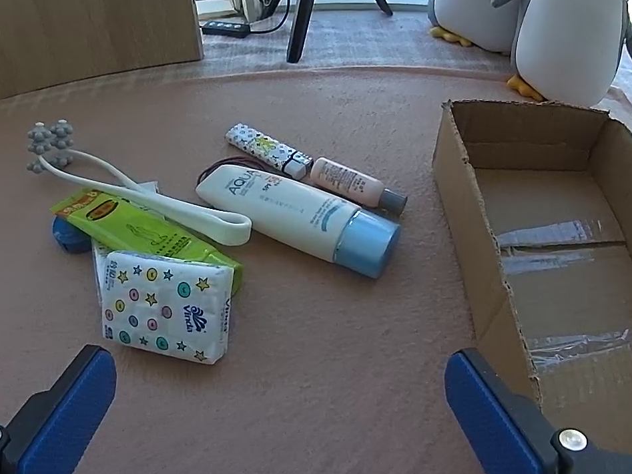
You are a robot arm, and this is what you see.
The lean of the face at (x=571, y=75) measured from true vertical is 1 deg.
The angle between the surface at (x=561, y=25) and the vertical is 10 deg.
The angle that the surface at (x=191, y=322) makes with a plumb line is 49 deg.
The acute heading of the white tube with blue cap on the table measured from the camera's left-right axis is 29 deg.
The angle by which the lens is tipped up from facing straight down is 37 deg.
